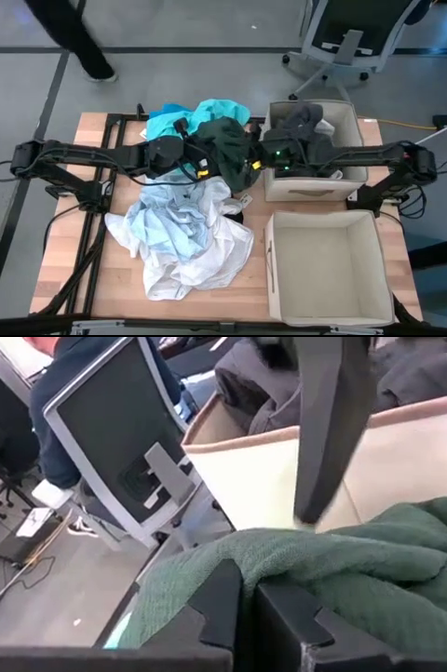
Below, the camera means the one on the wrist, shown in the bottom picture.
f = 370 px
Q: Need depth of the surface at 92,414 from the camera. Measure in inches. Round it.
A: Around 46 inches.
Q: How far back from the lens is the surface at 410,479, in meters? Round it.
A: It's 0.27 meters away.
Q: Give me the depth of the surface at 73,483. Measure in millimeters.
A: That's 1283 millimeters.
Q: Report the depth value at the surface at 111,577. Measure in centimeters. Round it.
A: Estimated at 217 centimeters.
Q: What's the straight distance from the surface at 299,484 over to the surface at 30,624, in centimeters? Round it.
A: I get 256 centimeters.
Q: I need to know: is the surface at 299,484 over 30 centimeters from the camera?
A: No
